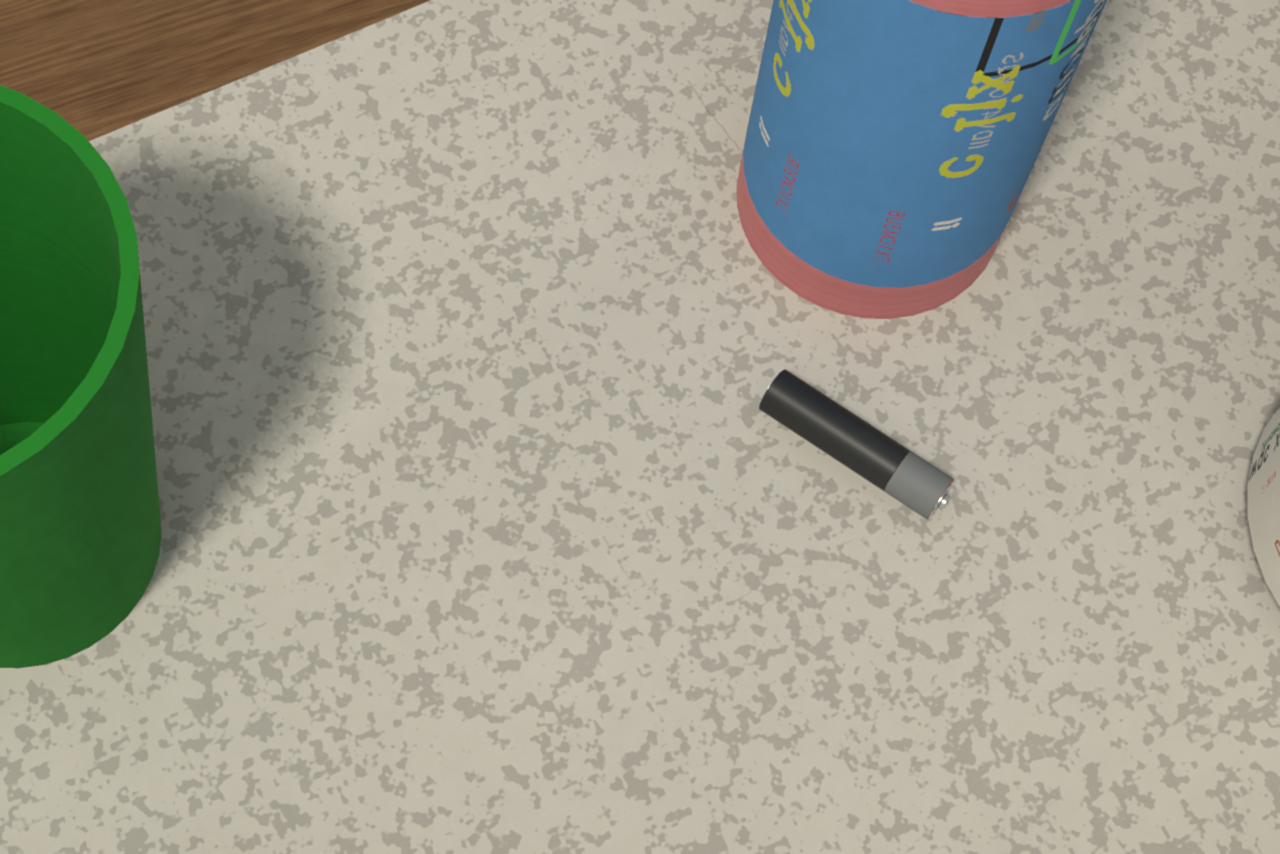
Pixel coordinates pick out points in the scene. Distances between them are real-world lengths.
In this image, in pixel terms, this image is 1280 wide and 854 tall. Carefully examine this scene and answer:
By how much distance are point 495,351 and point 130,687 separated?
0.348 ft

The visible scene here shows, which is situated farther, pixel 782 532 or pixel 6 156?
pixel 782 532

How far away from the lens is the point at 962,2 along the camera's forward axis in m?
0.370

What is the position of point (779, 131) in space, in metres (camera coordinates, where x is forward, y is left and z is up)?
(0.438, -0.029, 0.061)

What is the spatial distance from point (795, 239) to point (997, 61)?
0.085 meters

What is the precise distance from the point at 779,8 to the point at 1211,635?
161 millimetres

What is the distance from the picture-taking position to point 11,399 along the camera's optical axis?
44.1 cm

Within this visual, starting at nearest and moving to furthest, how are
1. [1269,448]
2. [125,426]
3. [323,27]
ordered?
[125,426], [1269,448], [323,27]

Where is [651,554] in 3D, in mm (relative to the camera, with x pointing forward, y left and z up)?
(451, -2, -27)

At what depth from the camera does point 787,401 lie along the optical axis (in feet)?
1.499

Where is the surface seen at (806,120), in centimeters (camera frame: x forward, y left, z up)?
(42.4, -3.3, 6.1)

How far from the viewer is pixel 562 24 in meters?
0.505

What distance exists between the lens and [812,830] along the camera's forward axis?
0.429 m

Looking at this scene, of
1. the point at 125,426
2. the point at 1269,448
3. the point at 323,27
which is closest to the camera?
the point at 125,426

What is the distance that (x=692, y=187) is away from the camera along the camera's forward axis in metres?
0.489

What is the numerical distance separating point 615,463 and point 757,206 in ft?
0.213

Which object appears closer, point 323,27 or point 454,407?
point 454,407

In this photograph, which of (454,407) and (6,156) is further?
(454,407)

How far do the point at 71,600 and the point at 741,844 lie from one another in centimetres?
14.0

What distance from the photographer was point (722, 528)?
0.454 metres

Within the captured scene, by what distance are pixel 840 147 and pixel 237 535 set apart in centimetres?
14.9

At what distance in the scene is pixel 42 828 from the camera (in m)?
0.419

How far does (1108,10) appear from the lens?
20.36 inches
